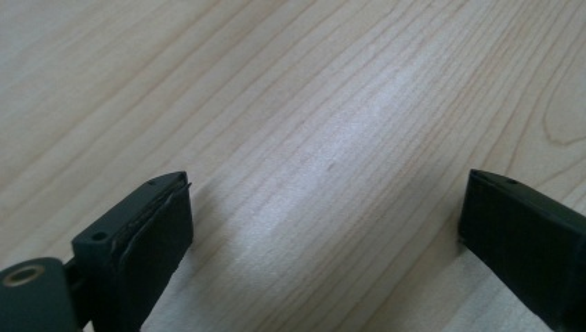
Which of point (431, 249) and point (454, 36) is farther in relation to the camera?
point (454, 36)

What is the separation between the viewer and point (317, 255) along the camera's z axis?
0.10 meters

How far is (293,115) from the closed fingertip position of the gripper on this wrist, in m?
0.03

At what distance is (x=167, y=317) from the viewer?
3.87 inches

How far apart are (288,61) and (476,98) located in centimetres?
7.3

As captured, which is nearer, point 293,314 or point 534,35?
point 293,314

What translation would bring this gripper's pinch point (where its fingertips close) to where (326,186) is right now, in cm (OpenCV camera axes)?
(0.2, 0.0, -0.7)

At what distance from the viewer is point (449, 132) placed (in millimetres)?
110

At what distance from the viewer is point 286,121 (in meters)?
0.11

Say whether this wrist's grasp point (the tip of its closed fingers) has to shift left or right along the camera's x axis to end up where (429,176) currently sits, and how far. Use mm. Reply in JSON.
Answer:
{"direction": "right", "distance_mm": 38}

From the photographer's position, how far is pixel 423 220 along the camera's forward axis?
10.2 centimetres

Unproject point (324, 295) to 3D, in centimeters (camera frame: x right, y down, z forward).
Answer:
(1.0, 4.2, 9.8)

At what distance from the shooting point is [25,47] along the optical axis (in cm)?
12.9

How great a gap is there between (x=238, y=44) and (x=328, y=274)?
0.314ft

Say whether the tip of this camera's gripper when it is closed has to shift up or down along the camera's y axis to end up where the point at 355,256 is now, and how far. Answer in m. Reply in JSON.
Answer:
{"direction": "down", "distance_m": 0.023}

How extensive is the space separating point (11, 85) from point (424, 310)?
0.18 meters

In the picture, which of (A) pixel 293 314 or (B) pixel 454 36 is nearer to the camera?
(A) pixel 293 314

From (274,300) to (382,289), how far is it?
3.5 centimetres

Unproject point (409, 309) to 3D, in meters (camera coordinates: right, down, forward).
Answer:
(0.037, 0.046, 0.095)

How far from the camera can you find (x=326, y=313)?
96 mm

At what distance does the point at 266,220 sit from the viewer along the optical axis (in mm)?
105

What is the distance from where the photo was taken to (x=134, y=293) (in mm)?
61

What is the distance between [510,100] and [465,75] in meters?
0.02

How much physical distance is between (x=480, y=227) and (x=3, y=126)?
6.85 inches

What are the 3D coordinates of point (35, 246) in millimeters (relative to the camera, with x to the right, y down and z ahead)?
(-92, 29, 106)
